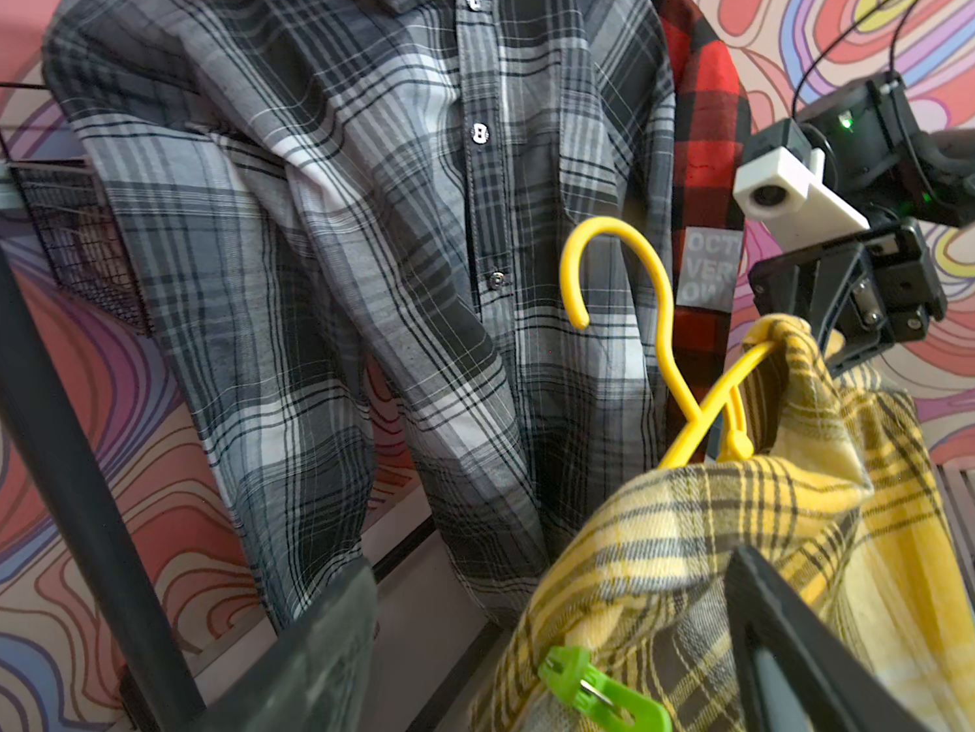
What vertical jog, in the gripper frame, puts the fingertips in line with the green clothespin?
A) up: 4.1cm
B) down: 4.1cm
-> B) down: 4.1cm
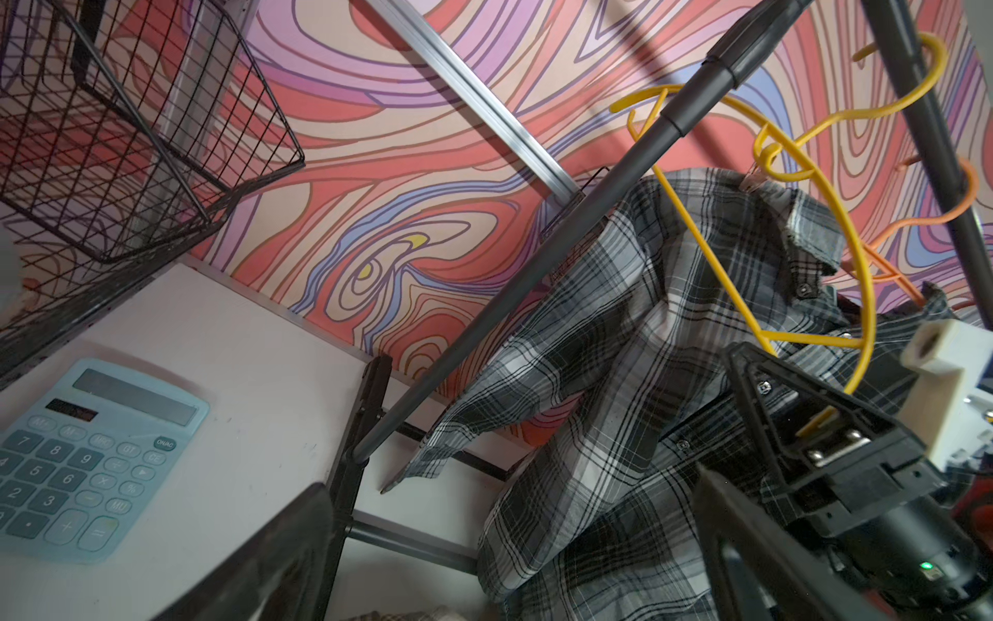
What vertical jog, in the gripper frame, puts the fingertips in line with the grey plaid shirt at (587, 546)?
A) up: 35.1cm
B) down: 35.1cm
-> B) down: 35.1cm
